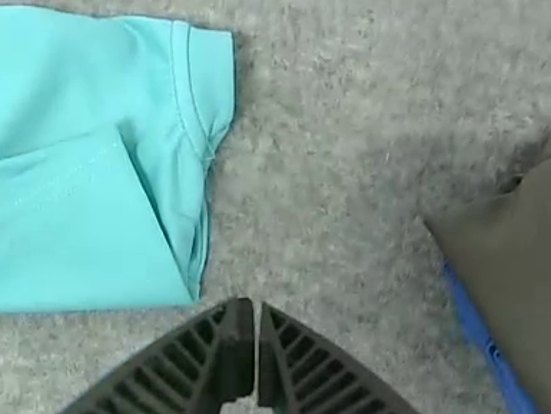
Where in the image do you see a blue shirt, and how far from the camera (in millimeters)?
[518,408], 272 millimeters

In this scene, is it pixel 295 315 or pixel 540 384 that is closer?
pixel 540 384

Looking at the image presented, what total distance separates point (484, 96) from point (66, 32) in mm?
206

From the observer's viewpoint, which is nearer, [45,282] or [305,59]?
[45,282]

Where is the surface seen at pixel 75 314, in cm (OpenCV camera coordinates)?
(-8.9, 4.8, 29.1)

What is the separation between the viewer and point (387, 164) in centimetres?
31.9

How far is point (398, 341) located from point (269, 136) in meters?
0.116

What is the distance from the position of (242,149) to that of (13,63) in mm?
108

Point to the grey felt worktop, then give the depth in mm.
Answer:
(397,42), 332 mm

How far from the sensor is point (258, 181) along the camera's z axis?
1.018 feet

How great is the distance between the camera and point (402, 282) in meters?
0.310

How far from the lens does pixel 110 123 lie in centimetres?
29.1

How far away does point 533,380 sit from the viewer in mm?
254

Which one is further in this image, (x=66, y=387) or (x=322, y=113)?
(x=322, y=113)

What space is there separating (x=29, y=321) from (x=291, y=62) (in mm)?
173

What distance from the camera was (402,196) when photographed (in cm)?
31.7

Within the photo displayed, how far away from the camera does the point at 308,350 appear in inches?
4.74

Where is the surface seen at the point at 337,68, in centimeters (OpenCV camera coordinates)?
(3.1, -7.0, 32.6)

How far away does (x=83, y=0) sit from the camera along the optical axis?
31.8 cm
